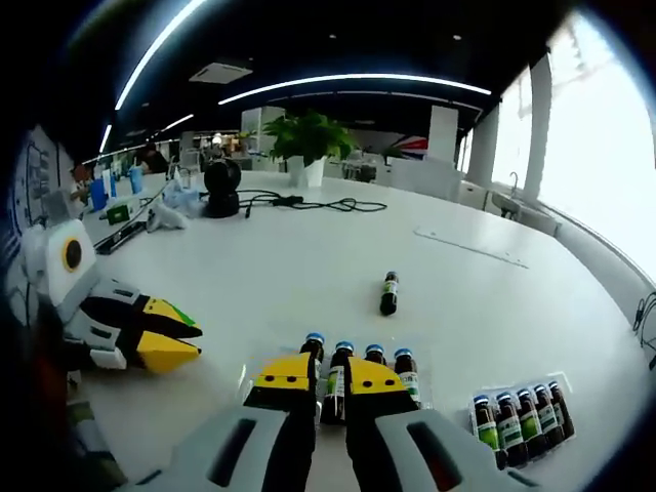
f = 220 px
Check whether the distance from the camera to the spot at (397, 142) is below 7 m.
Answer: yep
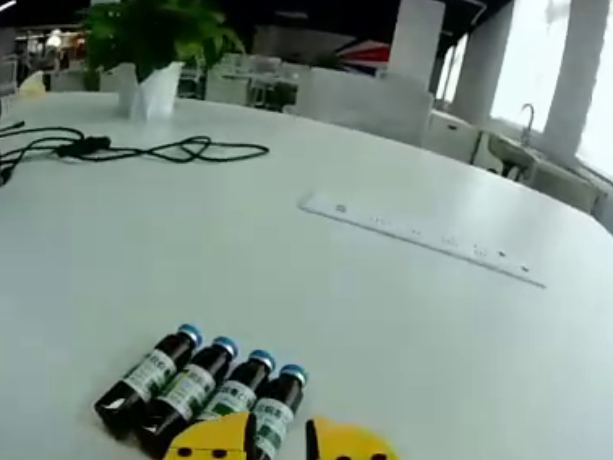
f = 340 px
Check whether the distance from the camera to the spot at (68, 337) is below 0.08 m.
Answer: nope
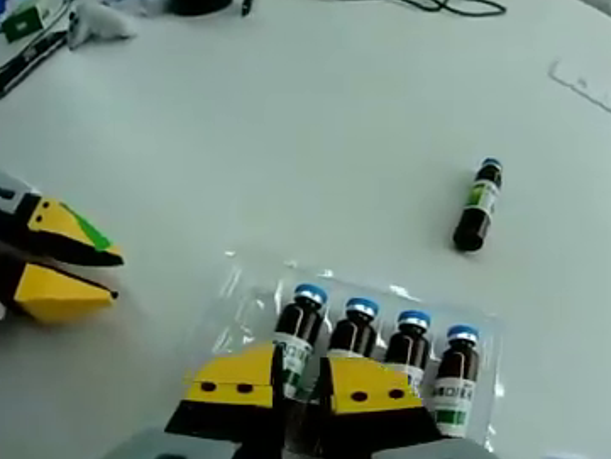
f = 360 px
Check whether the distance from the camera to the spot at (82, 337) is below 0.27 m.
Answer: yep
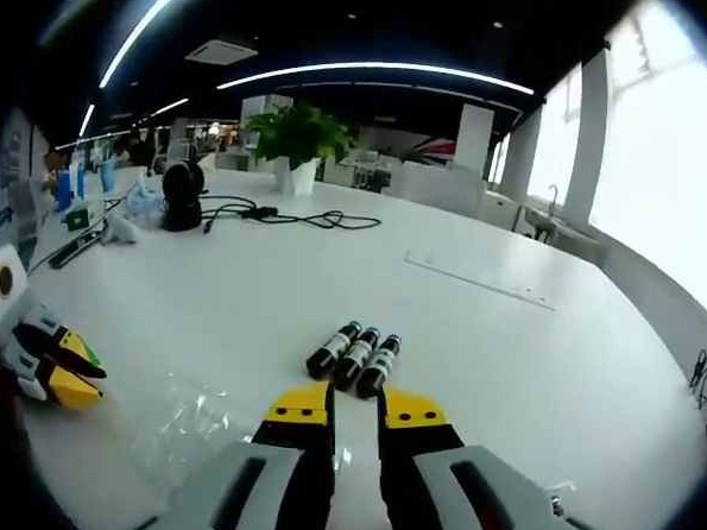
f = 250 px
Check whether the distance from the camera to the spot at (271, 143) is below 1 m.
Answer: yep
